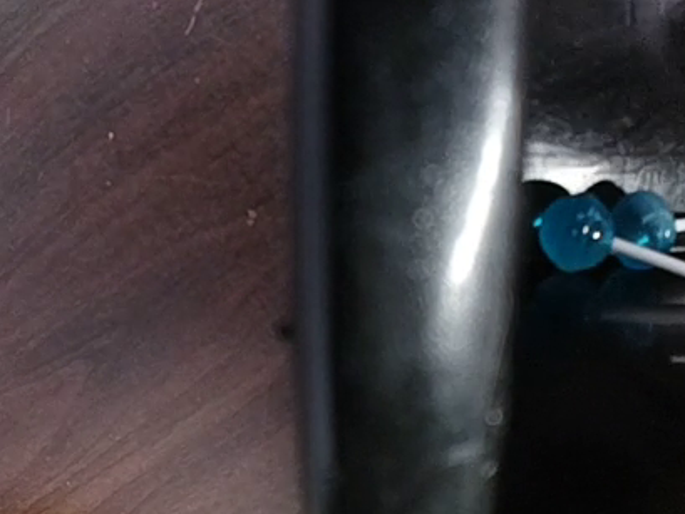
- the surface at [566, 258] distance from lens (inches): 5
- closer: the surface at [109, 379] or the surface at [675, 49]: surface at [675, 49]
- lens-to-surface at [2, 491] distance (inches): 7
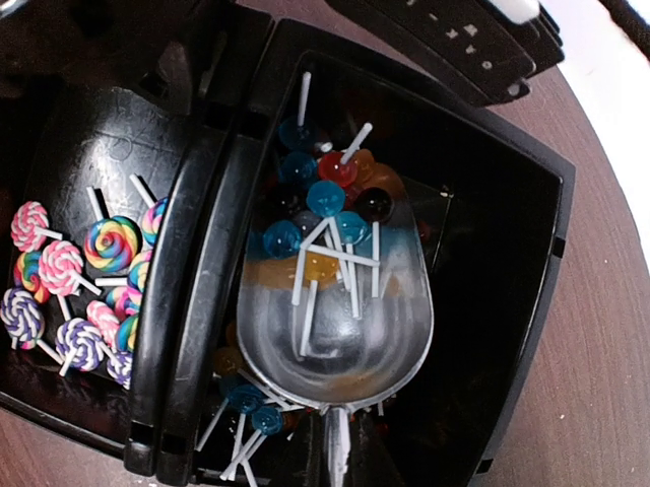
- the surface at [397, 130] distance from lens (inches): 5
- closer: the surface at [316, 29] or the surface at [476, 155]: surface at [316, 29]
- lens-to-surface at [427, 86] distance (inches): 4
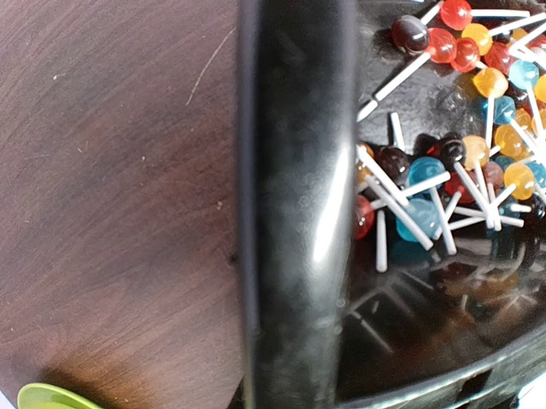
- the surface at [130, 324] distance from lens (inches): 6
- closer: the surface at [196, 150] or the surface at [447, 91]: surface at [447, 91]
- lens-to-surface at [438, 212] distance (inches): 4
